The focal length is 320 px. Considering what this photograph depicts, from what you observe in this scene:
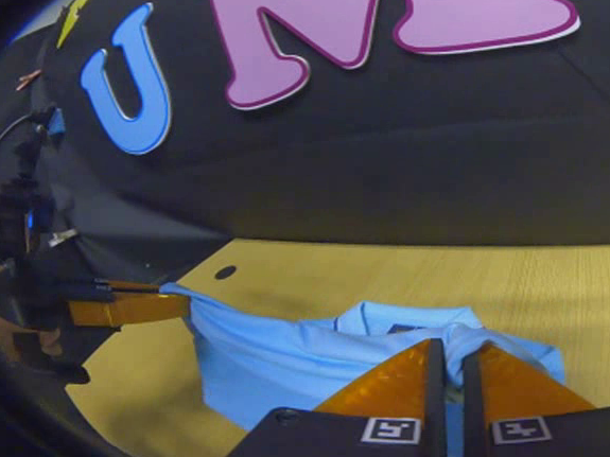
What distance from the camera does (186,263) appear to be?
0.868 m

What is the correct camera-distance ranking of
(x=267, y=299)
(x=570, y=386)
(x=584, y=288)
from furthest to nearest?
(x=267, y=299), (x=584, y=288), (x=570, y=386)

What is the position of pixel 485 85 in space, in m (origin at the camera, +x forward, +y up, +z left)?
(0.228, 0.150, -0.147)

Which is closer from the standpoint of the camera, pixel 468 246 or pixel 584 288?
pixel 584 288

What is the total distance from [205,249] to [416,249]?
0.580 m

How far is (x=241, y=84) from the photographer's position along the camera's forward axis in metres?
0.357

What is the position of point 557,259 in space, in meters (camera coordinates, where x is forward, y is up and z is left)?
(0.327, -0.050, -0.328)

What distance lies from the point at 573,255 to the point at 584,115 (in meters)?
0.238

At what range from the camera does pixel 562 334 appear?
0.231 m

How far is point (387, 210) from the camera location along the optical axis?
43.8 centimetres

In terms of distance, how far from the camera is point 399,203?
16.32 inches

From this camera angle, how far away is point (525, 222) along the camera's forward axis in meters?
0.333

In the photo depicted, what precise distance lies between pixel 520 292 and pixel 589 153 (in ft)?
0.687

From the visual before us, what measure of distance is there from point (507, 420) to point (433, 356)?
6.0 centimetres

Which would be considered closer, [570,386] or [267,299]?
[570,386]

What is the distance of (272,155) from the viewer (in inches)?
17.93

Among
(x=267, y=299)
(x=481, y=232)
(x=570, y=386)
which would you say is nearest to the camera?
(x=570, y=386)

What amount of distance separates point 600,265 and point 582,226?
0.068 meters

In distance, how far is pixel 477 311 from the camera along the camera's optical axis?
0.324 m

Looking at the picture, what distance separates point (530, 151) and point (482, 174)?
6.6 centimetres

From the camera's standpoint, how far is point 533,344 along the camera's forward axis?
0.239 metres

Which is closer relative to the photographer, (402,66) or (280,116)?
(402,66)

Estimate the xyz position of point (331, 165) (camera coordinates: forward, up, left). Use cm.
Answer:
(41.8, 9.2, -3.2)
